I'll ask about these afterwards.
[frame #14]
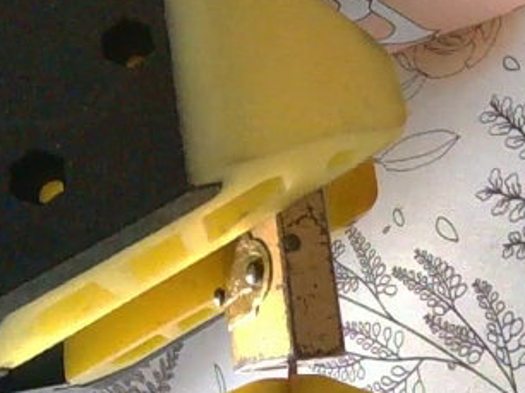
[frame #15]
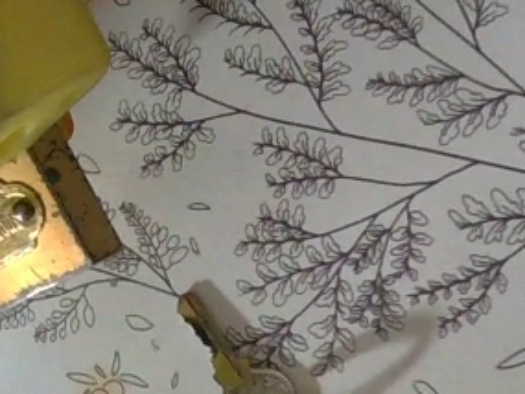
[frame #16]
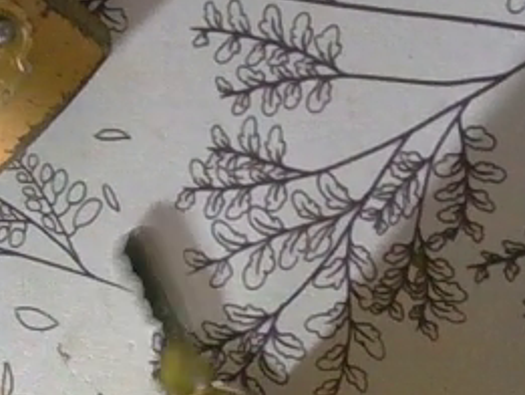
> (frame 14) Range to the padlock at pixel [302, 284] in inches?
Approx. 3.5 inches.
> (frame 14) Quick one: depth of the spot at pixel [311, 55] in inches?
Approx. 3.2 inches.
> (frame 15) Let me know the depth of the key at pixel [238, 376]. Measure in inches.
Approx. 5.5 inches.
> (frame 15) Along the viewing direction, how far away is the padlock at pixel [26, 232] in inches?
Approx. 4.3 inches.
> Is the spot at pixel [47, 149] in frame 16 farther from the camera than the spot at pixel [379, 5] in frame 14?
No.
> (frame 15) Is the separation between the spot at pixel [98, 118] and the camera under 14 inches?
Yes.
